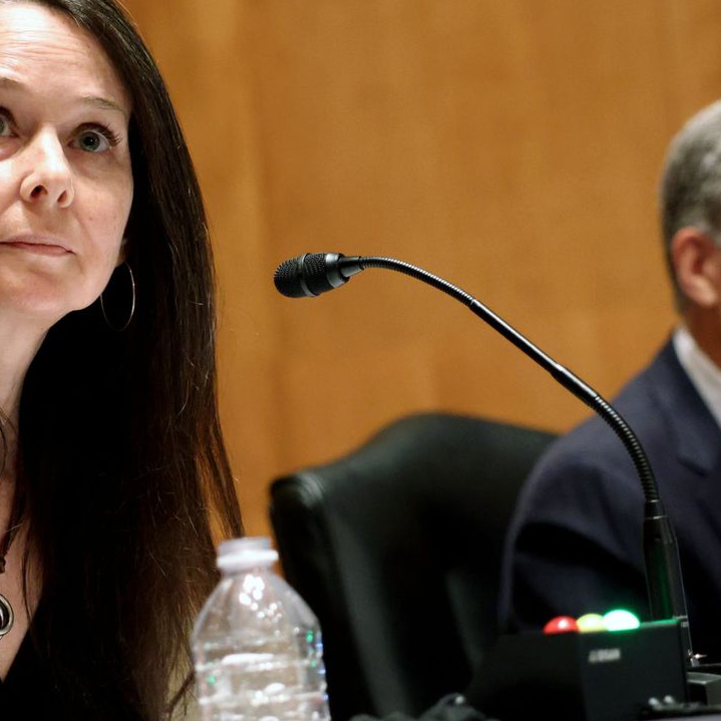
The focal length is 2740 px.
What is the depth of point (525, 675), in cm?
176.9
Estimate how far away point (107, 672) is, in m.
2.207
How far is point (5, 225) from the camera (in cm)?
222.7
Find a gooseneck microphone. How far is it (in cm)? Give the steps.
Position in the image: (651, 525)
Opposite edges: (305, 253), (690, 649)
Apparent span = √((690 - 305)² + (649 - 253)²) = 552 px
True span ≈ 39.6 cm
Depth = focal length × true span / apparent span = 2740 × 39.6 / 552 = 196.6 cm
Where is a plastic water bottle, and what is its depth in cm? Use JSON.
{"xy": [259, 672], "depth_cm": 185.4}
